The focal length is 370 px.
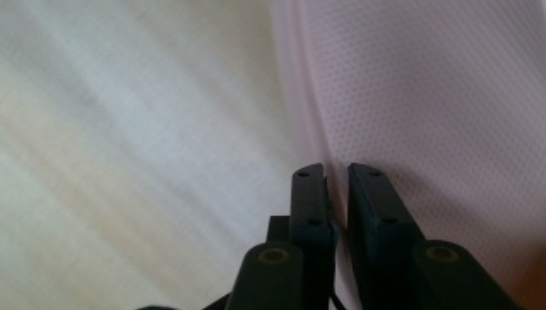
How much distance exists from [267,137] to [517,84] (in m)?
0.08

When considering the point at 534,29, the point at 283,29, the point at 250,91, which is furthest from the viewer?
the point at 250,91

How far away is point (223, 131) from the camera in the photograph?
0.14m

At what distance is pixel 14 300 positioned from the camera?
16.3 cm

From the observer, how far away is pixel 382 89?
9.8 cm

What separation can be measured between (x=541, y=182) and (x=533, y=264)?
25 mm

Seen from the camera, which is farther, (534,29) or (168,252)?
(168,252)

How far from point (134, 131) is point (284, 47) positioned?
7.2 centimetres

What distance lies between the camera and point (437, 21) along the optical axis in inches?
3.68

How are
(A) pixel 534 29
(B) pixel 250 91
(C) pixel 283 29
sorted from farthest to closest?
(B) pixel 250 91
(C) pixel 283 29
(A) pixel 534 29

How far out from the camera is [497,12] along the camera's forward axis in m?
0.09

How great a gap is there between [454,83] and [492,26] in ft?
0.05

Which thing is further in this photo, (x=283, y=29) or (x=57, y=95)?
(x=57, y=95)

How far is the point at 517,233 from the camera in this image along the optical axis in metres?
0.10

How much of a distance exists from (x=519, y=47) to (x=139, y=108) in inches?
5.03

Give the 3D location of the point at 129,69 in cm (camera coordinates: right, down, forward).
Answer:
(-5.4, -3.2, 14.7)

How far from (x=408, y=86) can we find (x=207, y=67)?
77 mm

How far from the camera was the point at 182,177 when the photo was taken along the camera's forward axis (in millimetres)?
148

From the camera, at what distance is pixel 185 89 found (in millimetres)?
145

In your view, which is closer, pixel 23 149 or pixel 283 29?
pixel 283 29

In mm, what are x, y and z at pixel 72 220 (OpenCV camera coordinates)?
(-80, 26, 156)

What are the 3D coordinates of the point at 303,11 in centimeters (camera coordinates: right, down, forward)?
(0.8, -3.8, 9.9)

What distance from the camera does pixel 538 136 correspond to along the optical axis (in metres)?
0.09
